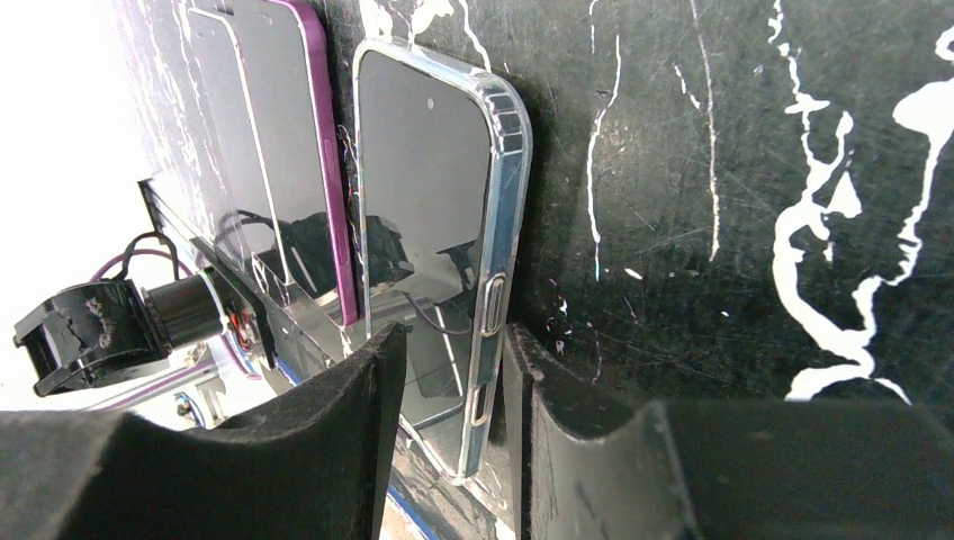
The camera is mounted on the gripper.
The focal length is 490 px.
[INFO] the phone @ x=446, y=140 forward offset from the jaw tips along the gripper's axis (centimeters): 2.6
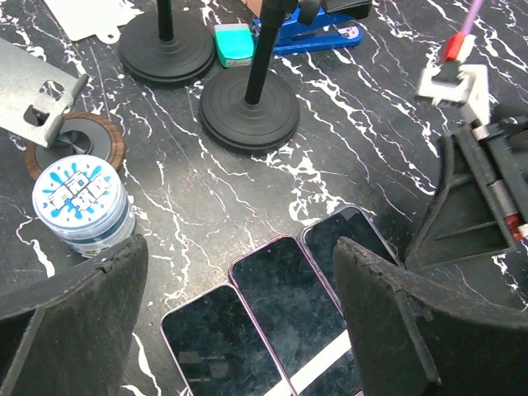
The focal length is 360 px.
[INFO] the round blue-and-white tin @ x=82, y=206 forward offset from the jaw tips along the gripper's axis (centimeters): 8.3
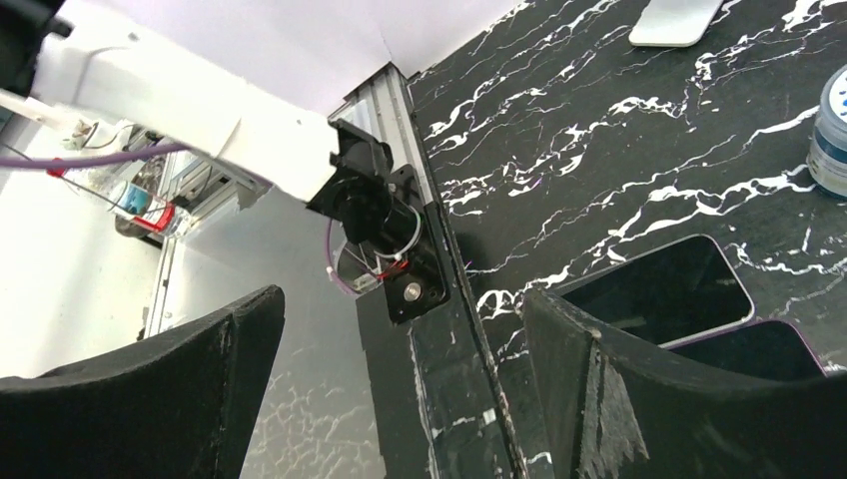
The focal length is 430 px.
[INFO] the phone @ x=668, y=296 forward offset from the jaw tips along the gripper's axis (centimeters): 8.5
